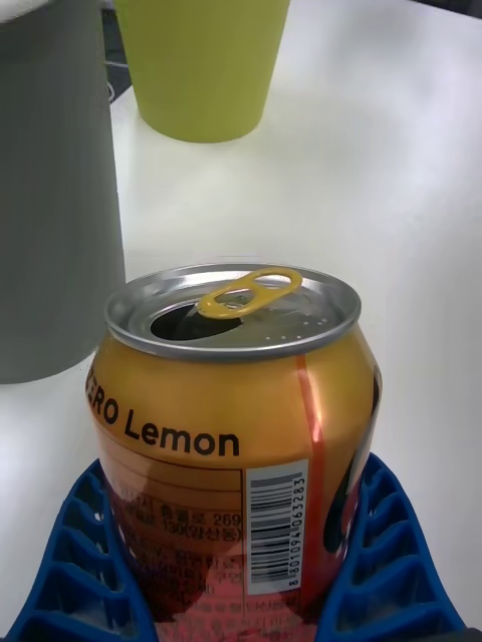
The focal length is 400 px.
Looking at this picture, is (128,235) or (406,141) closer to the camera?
(128,235)

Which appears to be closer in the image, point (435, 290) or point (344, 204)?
point (435, 290)

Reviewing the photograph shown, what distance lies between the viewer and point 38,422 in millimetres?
278

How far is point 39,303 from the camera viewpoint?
228 millimetres

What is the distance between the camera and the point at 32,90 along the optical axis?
14.5cm

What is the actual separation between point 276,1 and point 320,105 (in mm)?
190

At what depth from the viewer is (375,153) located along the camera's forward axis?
48.6cm

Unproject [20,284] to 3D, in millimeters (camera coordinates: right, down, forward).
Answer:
(-115, -20, 207)

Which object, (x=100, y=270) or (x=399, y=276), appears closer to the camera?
(x=100, y=270)

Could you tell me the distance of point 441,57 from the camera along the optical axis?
644mm

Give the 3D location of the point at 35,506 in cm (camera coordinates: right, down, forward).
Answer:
(-13.0, 11.7, 25.0)

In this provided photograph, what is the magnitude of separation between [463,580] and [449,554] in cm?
1.5

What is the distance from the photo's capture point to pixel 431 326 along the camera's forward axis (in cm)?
35.4

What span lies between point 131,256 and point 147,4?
218 mm

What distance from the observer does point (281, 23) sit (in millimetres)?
391

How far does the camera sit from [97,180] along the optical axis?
0.686ft

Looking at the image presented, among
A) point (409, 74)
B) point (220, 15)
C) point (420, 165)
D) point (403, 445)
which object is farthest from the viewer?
point (409, 74)

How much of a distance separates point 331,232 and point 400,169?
15.2cm

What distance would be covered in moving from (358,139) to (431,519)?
43.5 cm

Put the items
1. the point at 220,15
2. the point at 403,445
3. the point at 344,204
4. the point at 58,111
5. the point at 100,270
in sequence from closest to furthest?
the point at 58,111
the point at 100,270
the point at 403,445
the point at 220,15
the point at 344,204

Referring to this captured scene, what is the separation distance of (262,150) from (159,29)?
0.164 meters

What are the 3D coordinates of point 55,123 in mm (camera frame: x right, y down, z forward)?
(-75, -82, 160)

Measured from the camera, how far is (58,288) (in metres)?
0.231
